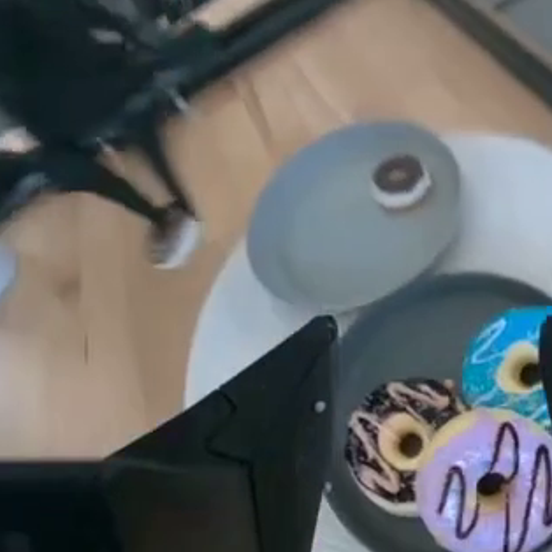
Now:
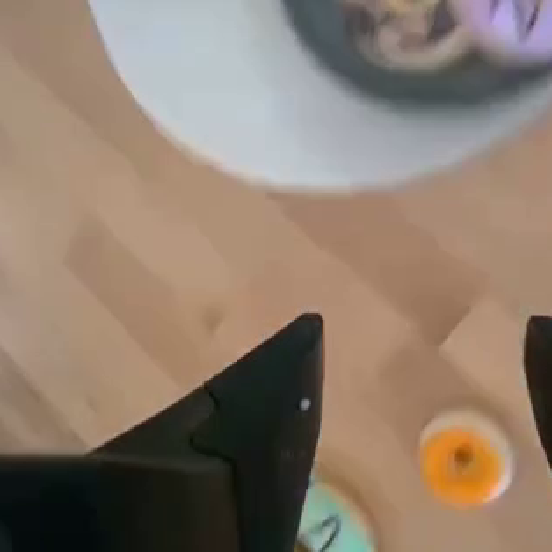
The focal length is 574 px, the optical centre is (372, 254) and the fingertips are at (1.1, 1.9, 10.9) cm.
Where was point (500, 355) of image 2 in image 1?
out of view
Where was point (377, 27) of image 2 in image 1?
[365, 462]
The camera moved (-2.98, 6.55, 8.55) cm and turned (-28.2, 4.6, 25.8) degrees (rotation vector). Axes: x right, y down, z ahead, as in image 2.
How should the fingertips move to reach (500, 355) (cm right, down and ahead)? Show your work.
In image 1: out of view, so can't triangulate
Estimated depth: about 28.1 cm
Right of the camera = (x - centre x) * depth / focal length = (500 - 372) * 28.1 / 574 = 6.3 cm
Down from the camera = (y - centre y) * depth / focal length = (355 - 254) * 28.1 / 574 = 4.9 cm
Offset = (right, down, depth) - fingertips = (6.3, 4.9, 28.1) - (1.1, 1.9, 10.9) = (5.2, 3.0, 17.2) cm
Would closing now pinch that exact spot? no
